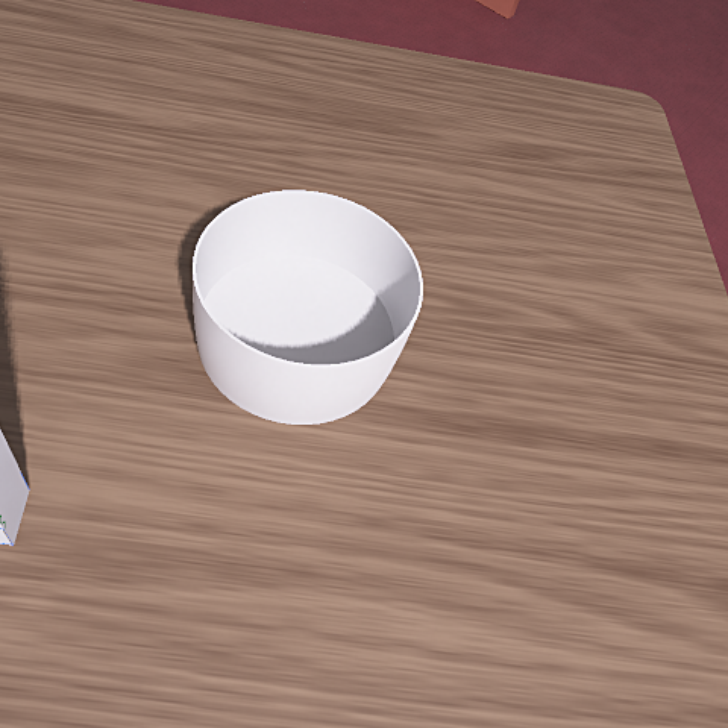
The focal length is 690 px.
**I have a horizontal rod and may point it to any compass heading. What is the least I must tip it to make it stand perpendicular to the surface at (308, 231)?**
2°

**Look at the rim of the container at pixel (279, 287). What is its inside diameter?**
79mm

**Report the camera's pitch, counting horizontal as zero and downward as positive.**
54°

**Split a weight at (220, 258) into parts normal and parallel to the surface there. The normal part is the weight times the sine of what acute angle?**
2°

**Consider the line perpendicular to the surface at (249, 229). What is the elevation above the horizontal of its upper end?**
1°

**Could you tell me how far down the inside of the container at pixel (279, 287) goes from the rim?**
34mm

